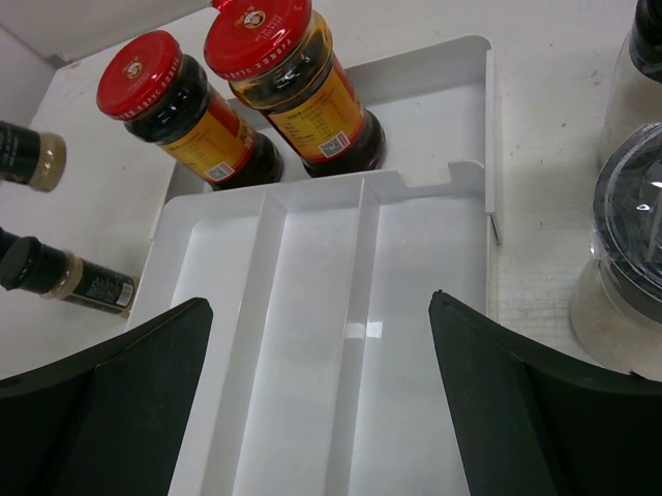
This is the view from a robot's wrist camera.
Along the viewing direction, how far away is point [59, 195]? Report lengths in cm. I'd estimate 51.8 cm.
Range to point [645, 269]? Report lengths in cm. I'd say 10.2 cm.
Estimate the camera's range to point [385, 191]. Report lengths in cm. Somewhere near 28.1 cm.
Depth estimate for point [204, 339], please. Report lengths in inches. Approximately 5.6 in.
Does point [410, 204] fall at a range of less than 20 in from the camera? Yes.
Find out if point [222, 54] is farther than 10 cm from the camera Yes.
